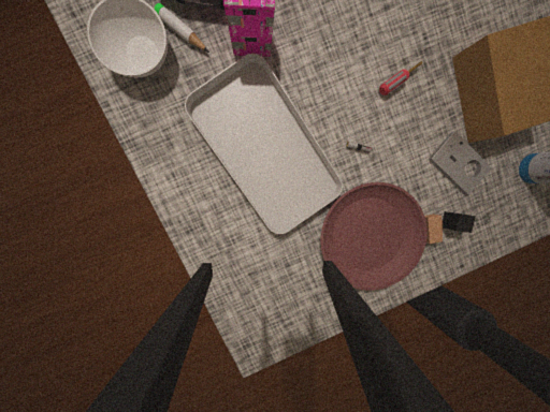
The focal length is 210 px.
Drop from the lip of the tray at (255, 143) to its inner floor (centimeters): 2.3 centimeters
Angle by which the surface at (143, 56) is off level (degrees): 0°
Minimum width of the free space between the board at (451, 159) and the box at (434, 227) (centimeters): 6.7 centimeters
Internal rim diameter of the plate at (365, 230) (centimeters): 19.0 centimeters
